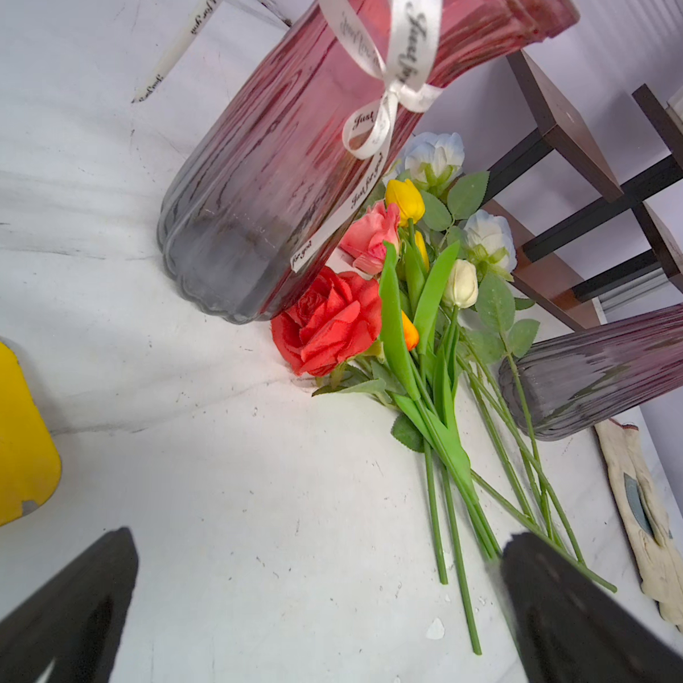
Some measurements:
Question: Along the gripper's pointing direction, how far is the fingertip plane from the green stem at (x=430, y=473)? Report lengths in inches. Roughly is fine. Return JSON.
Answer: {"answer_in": 6}

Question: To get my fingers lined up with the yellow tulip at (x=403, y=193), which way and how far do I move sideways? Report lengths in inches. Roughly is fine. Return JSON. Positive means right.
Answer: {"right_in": 3}

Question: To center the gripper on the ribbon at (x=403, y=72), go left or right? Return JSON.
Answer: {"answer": "right"}

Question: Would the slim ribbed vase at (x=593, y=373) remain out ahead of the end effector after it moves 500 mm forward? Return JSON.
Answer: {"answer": false}

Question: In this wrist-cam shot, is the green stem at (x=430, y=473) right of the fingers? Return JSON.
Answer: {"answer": true}

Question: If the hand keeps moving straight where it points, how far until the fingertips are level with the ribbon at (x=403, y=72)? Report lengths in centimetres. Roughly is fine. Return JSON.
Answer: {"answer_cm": 10}

